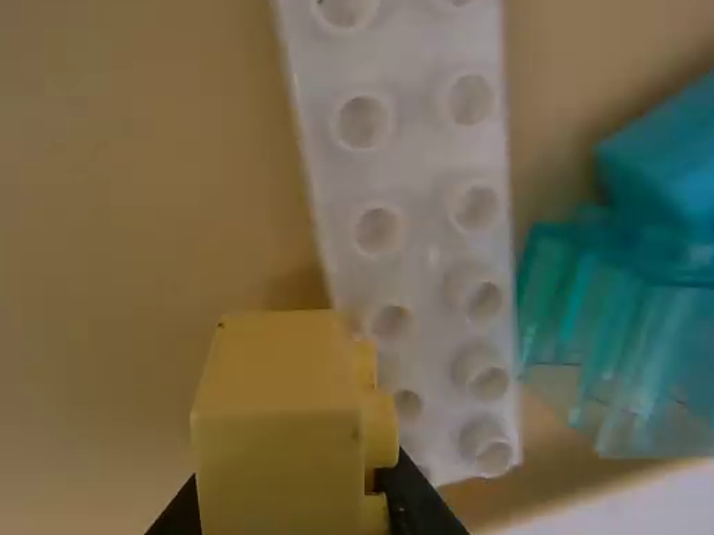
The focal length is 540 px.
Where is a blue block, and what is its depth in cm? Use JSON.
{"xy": [684, 157], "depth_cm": 8.4}
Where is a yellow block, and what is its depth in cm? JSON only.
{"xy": [275, 424], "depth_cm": 6.3}
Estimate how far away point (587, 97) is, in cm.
9.6
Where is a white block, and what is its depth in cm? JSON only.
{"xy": [399, 148], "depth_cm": 8.5}
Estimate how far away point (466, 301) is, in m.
0.094
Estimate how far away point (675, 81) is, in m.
0.097
